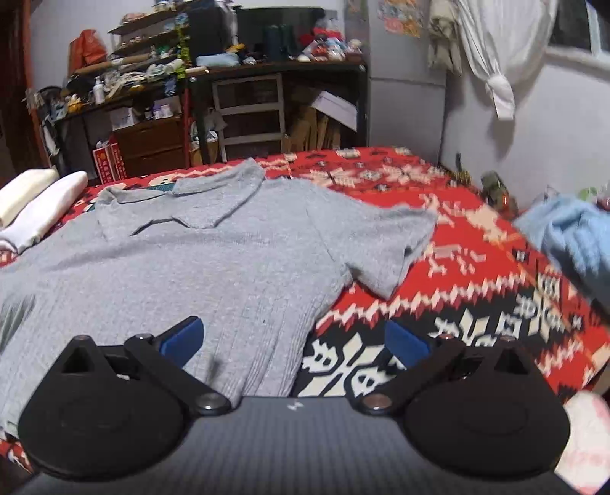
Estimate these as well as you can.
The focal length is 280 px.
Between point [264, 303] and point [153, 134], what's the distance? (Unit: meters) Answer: 1.772 meters.
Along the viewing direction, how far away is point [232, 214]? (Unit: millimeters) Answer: 321 millimeters.
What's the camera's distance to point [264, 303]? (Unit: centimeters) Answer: 20.8 centimeters.
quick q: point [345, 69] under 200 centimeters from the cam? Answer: Yes.
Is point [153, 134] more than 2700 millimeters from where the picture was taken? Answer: No.
